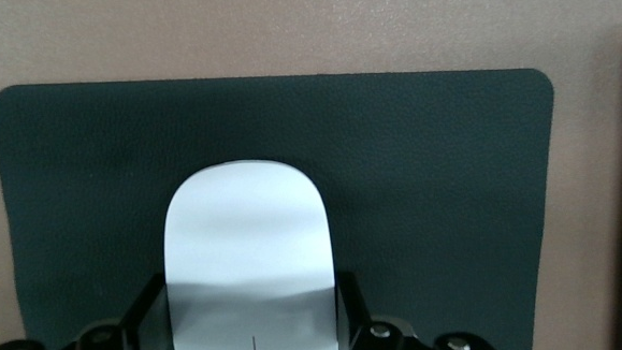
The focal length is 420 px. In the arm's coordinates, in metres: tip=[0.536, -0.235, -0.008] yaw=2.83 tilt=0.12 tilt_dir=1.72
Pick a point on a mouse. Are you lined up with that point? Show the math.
Mouse: at (250, 274)
Going straight down, the gripper lands at: (255, 290)
Offset right in the picture ≈ 0.000 m
Offset up in the picture ≈ 0.015 m
Picture right, in the arm's axes = (cos(yaw), sin(yaw)) = (cos(2.83), sin(2.83)) = (-0.952, 0.307)
Picture up, in the arm's axes = (-sin(yaw), cos(yaw)) = (-0.307, -0.952)
Move = offset right * picture right + offset up * picture up = 0.000 * (-0.952, 0.307) + 0.015 * (-0.307, -0.952) = (-0.005, -0.014) m
Target = tip + move = (0.536, -0.235) + (-0.005, -0.014) = (0.531, -0.249) m
Length of the move = sqrt((-0.005)^2 + (-0.014)^2) = 0.015 m
Lined up (within 0.02 m)? 0.015 < 0.02, so yes
